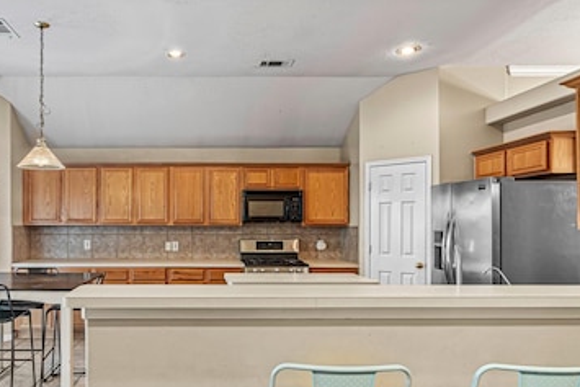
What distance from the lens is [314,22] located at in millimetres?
3697

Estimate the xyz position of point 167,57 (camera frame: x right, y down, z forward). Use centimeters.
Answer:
(-111, -120, 438)

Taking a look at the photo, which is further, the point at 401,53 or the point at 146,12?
the point at 401,53

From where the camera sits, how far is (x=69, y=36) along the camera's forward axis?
12.2 ft

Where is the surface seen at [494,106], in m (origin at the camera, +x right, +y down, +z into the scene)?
(1.78, -0.76, 4.75)

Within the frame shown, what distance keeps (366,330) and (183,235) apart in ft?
14.4

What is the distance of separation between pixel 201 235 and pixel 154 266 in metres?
0.84

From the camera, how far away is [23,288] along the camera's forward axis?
10.6ft

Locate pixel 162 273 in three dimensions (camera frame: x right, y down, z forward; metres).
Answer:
(-1.45, 0.90, 5.43)

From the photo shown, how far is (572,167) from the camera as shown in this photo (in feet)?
12.3

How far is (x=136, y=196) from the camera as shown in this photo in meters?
5.70

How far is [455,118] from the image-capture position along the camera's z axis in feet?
16.0

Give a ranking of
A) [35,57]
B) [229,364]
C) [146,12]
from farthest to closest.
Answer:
[35,57], [146,12], [229,364]

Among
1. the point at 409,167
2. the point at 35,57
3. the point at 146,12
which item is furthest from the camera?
the point at 409,167

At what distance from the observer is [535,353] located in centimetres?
208

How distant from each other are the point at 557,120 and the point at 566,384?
300cm

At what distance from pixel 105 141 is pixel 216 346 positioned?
4486 millimetres

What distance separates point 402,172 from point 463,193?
1144mm

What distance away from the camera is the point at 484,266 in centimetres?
367

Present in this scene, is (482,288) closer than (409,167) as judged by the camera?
Yes

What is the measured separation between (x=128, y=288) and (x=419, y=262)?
3.36m

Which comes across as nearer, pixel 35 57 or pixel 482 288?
pixel 482 288

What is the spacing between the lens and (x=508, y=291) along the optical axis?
213 cm
